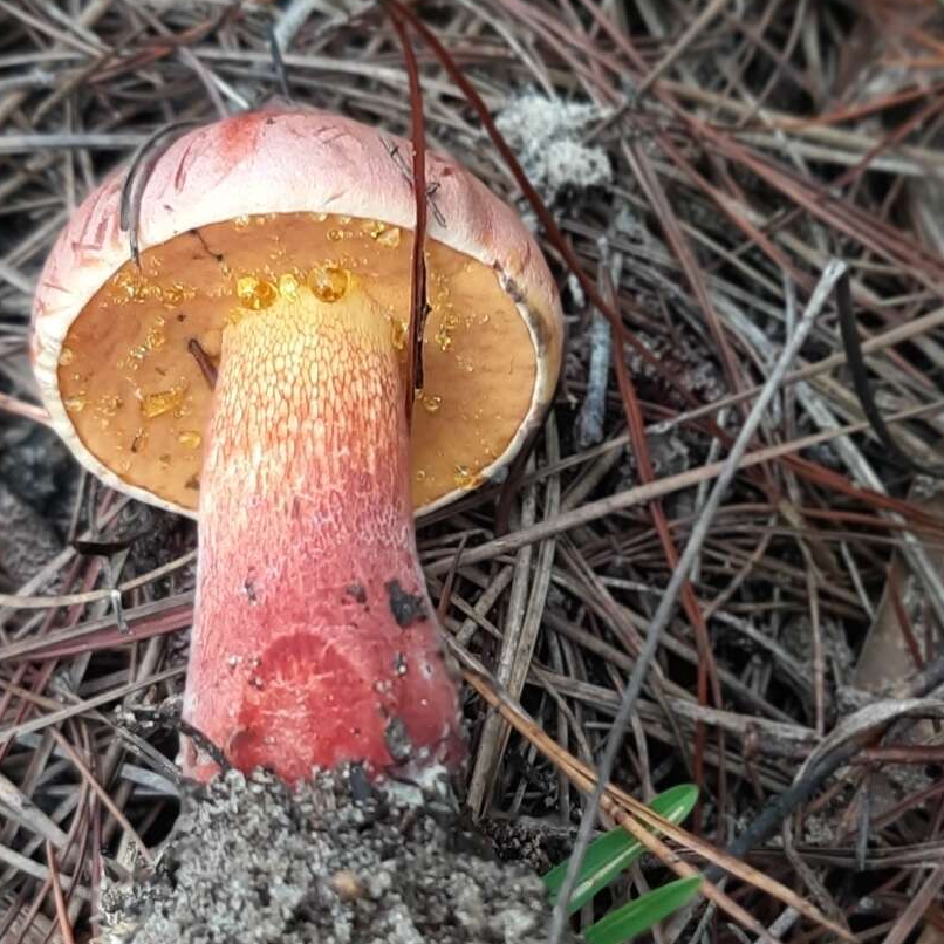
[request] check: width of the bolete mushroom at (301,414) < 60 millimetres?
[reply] no
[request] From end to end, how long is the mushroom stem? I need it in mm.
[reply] 70 millimetres
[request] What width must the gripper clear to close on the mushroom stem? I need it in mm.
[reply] 31 millimetres
